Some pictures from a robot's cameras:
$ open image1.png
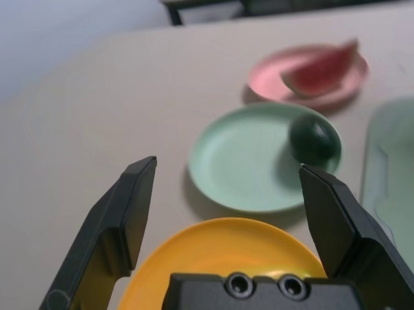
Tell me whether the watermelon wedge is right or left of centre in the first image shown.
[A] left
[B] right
[B] right
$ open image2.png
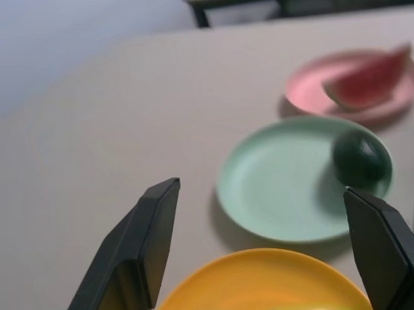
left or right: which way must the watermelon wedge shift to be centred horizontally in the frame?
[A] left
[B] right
[A] left
